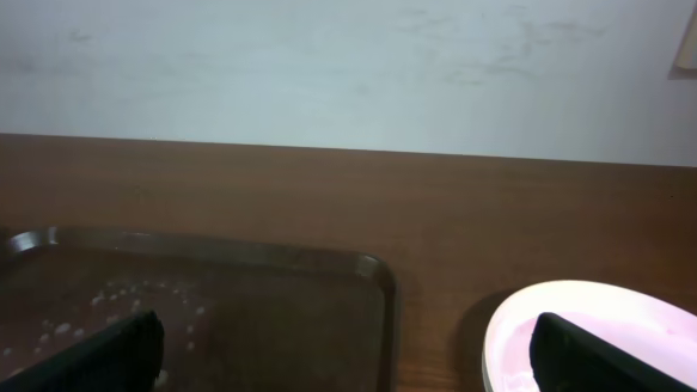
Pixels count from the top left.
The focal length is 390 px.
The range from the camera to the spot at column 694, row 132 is 0.56m.
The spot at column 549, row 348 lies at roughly 0.09m from the camera.
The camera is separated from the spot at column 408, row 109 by 0.60m.
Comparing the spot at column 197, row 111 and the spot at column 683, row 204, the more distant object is the spot at column 197, row 111.
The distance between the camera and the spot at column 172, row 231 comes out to 0.44m.
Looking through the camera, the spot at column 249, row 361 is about 0.29m away.
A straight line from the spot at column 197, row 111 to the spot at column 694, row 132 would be 0.76m long.
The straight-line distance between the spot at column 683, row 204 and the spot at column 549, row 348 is 0.54m.
